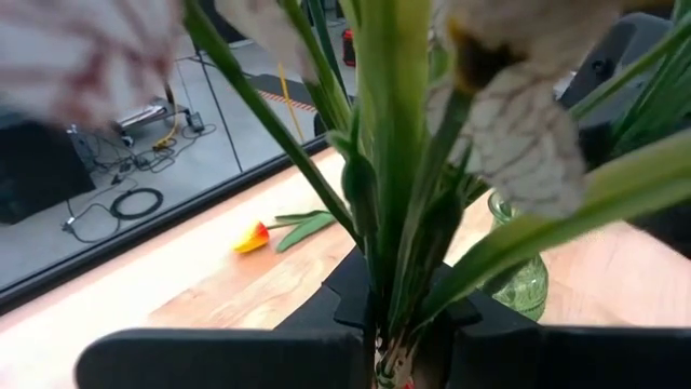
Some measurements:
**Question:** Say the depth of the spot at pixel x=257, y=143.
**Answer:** 108.1 in

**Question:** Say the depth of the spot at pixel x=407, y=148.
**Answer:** 2.8 in

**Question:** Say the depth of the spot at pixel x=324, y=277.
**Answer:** 15.3 in

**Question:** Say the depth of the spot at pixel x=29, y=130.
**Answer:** 76.8 in

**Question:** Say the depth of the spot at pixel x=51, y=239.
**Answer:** 73.0 in

